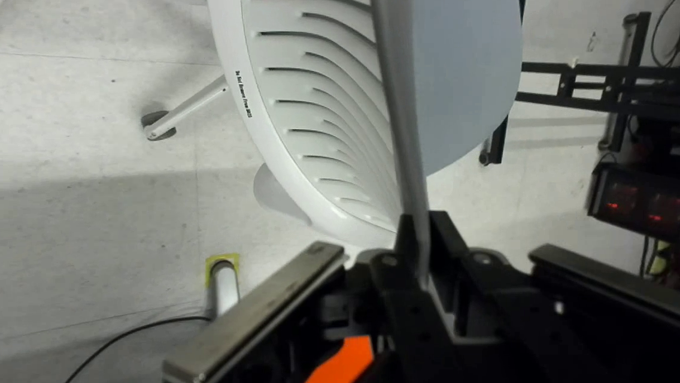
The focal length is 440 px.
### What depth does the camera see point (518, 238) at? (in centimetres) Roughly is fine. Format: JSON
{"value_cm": 173}

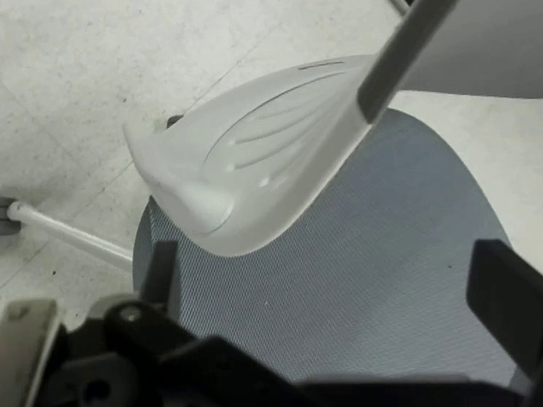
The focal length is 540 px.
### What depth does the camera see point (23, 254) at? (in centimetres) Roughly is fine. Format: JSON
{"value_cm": 88}

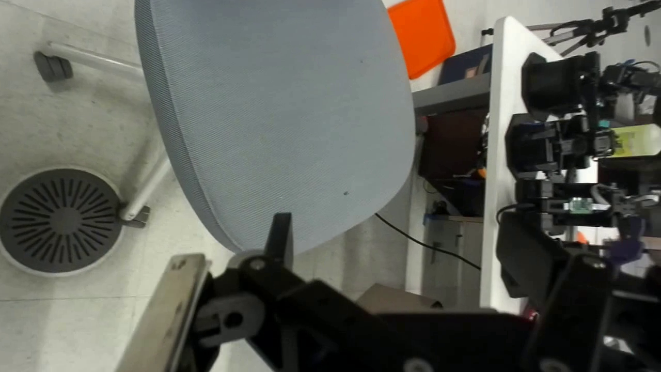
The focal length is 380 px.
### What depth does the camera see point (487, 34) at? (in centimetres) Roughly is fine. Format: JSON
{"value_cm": 199}

